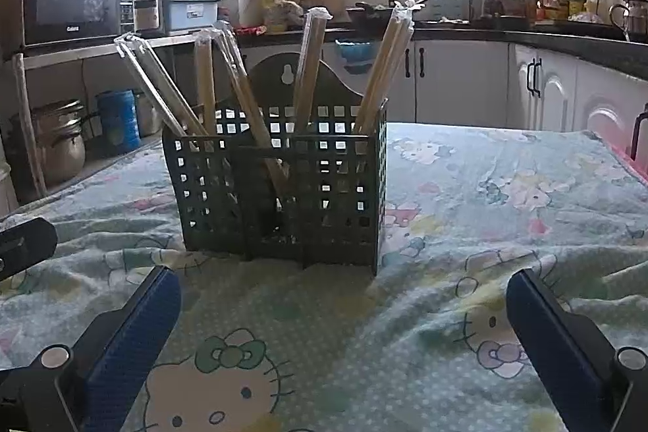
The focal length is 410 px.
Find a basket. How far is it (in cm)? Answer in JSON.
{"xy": [330, 214], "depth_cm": 30.0}
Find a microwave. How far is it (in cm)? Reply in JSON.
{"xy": [37, 0], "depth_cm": 76.2}
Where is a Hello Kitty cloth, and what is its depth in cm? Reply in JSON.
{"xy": [348, 425], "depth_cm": 17.0}
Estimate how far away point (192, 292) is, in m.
0.278
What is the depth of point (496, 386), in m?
0.183
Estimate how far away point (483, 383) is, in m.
0.187
